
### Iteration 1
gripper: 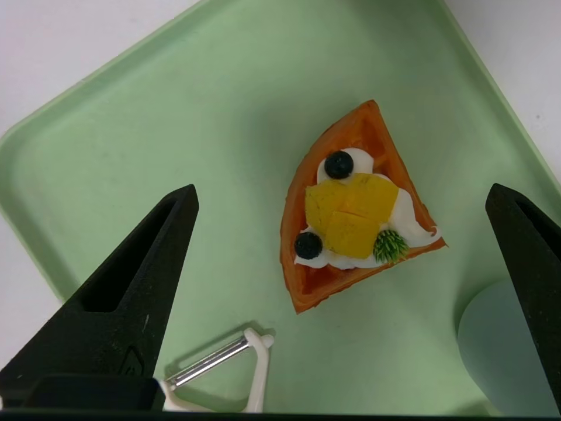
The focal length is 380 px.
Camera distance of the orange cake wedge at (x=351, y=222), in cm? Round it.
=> 16 centimeters

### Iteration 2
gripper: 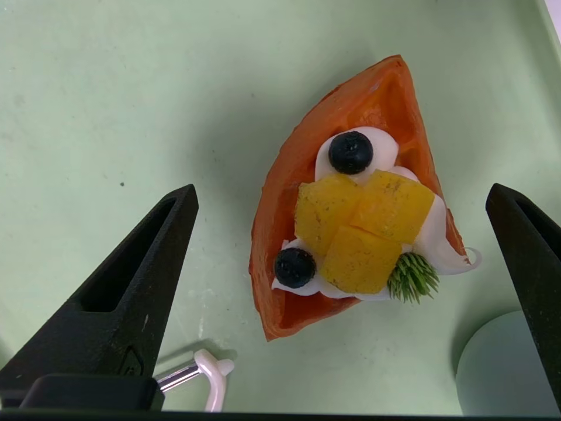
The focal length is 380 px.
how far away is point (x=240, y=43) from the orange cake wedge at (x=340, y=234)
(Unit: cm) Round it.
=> 9 centimeters
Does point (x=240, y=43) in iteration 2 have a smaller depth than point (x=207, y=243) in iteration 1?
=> Yes
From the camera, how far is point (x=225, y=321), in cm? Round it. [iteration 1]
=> 22 centimeters

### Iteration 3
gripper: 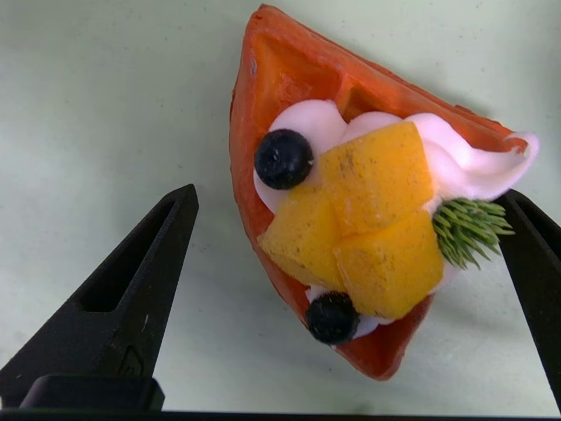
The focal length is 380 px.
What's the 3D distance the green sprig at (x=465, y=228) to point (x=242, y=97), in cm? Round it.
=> 6 centimeters

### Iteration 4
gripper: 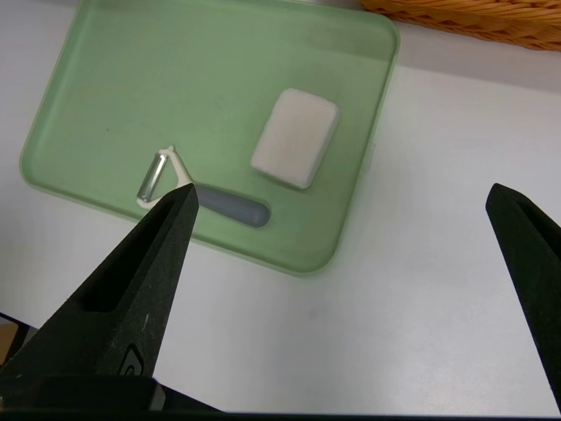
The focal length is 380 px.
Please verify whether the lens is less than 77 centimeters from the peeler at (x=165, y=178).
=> Yes
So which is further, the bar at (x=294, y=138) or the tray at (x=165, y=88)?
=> The tray
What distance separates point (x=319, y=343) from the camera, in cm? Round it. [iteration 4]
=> 34 centimeters
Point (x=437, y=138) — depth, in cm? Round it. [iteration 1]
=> 21 centimeters
